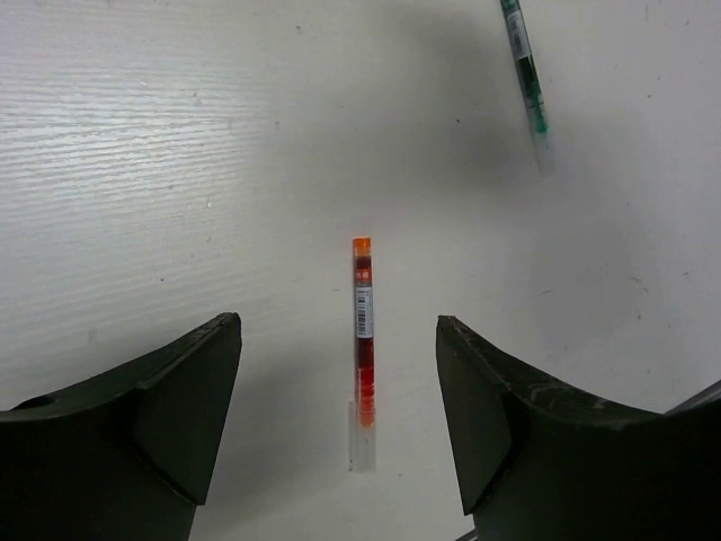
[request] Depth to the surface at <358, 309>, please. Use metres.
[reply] Around 0.258 metres.
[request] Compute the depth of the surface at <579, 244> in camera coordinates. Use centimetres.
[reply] Roughly 35.1 centimetres from the viewpoint.
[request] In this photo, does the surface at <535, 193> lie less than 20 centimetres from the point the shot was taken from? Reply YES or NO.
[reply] NO
